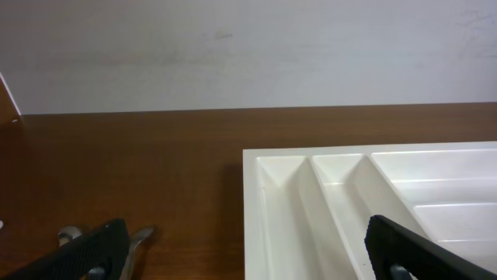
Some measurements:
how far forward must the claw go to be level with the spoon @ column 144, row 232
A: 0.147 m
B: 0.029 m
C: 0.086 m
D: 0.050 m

A

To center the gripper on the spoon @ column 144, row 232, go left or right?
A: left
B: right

A

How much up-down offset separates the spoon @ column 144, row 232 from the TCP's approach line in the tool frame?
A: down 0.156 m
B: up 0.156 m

A

